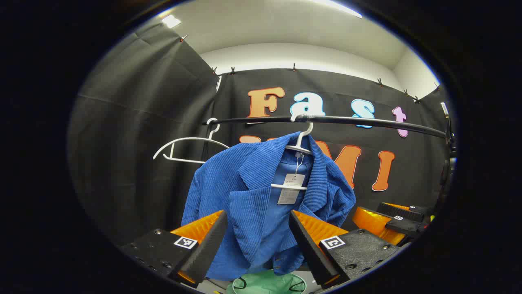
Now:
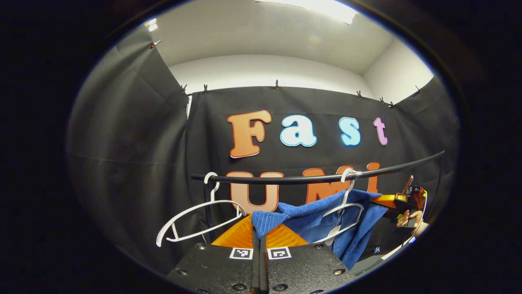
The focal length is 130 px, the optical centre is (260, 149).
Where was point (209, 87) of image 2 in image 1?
[236, 69]
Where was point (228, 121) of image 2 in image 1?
[248, 95]
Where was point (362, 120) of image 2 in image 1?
[378, 105]
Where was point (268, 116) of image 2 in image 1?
[282, 91]
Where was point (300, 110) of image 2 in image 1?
[312, 88]
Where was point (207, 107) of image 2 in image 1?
[233, 84]
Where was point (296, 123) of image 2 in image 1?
[307, 99]
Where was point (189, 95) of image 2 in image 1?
[219, 75]
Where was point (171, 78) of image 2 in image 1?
[201, 62]
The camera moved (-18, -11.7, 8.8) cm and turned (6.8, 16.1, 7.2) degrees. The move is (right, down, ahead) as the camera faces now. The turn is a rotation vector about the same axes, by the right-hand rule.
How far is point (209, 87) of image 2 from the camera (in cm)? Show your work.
Same point in image 1: (236, 69)
Lens distortion: too large to triangulate
Depth by eye ~ 90.5 cm
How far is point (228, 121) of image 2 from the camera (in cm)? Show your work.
Same point in image 1: (248, 95)
Lens distortion: too large to triangulate
Depth by eye ~ 74.8 cm
